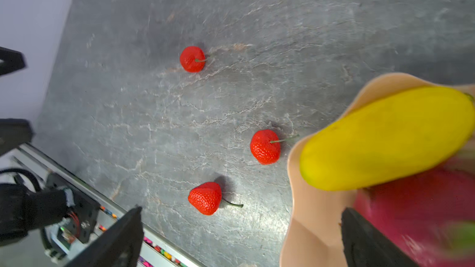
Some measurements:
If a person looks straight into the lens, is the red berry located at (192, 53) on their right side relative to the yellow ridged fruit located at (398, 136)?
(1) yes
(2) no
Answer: (1) yes
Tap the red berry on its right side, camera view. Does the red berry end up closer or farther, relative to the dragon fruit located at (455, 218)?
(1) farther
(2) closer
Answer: (1) farther
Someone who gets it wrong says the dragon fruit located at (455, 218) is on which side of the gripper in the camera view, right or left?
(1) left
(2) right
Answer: (1) left
